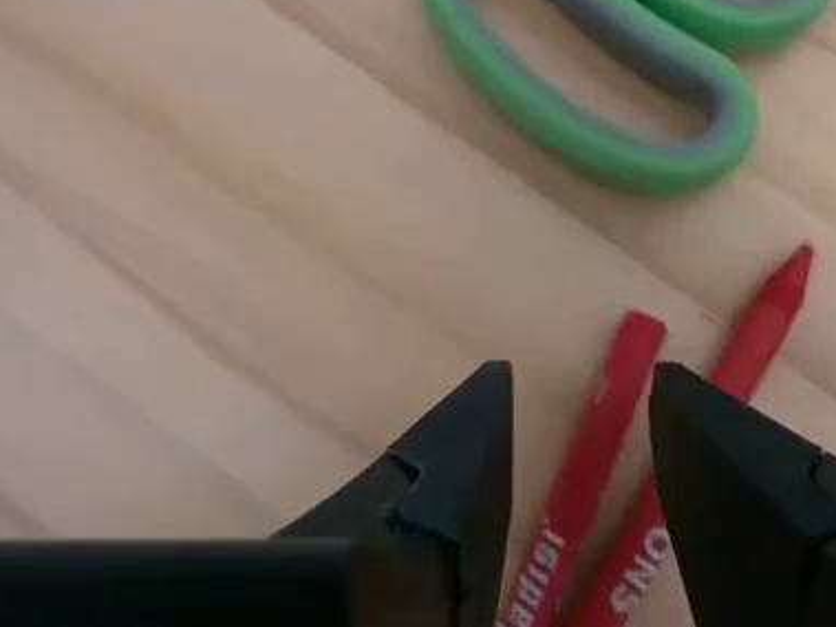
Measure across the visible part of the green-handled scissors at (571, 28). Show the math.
Physical size ≈ 7.1 cm
Edges: (440, 28), (801, 28)
Size in the image = 801 - 440 = 361 px
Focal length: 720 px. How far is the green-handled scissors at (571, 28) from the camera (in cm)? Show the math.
Distance = focal length · physical size / size in the image = 720 · 7.1 / 361 = 14.2 cm
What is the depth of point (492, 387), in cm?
9.3
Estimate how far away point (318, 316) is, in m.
0.13
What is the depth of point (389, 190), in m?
0.13
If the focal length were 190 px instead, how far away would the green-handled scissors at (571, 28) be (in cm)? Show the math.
Distance = focal length · physical size / size in the image = 190 · 7.1 / 361 = 3.7 cm
